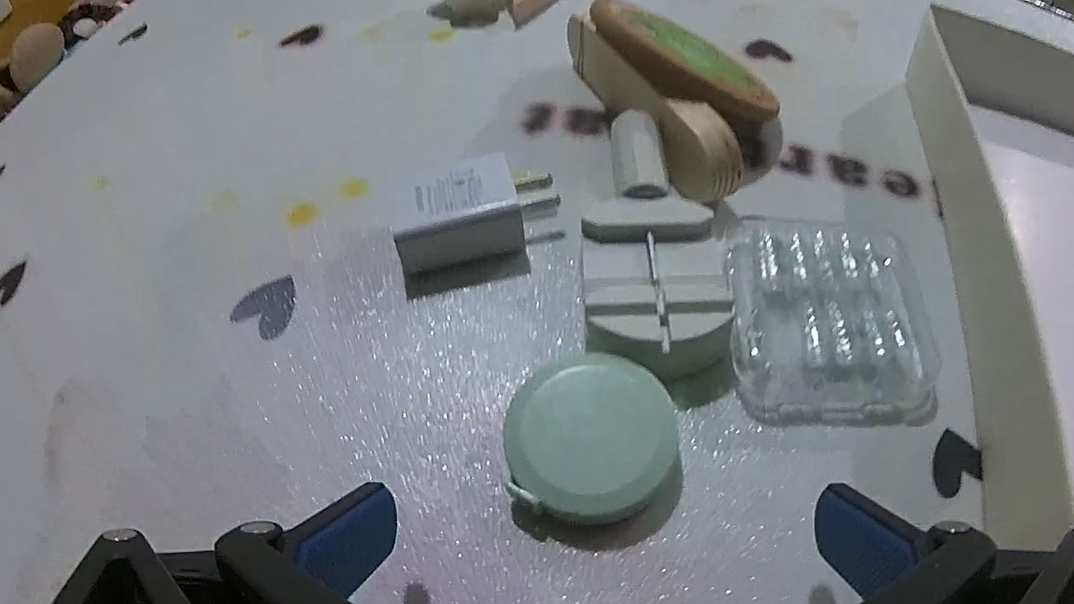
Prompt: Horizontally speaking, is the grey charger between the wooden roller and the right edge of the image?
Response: No.

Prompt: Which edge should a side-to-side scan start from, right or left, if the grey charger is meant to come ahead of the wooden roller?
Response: Left.

